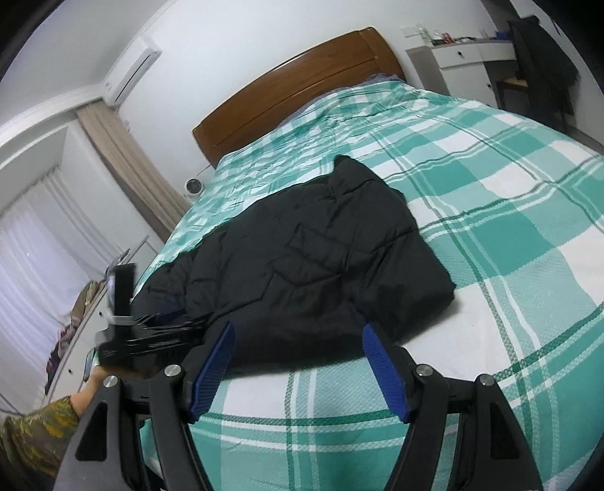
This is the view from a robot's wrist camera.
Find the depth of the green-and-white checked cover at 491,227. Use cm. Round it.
about 18 centimeters

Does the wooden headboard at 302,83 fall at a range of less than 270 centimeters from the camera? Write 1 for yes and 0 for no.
1

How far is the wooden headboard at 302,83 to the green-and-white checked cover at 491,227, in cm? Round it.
about 182 centimeters

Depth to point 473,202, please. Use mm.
about 221 millimeters

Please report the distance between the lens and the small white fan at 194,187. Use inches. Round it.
about 84 inches

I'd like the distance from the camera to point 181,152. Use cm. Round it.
about 202 centimeters

